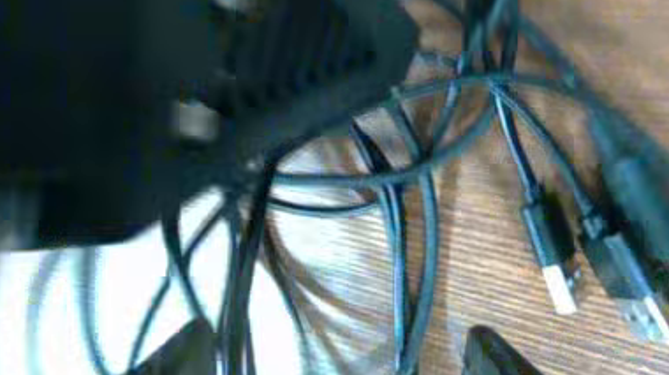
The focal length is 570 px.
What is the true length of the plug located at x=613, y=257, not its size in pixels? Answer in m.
Estimated 0.037 m.

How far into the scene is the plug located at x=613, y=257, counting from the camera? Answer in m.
The plug located at x=613, y=257 sits about 0.141 m away.

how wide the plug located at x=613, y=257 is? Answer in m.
Best guess: 0.012 m.

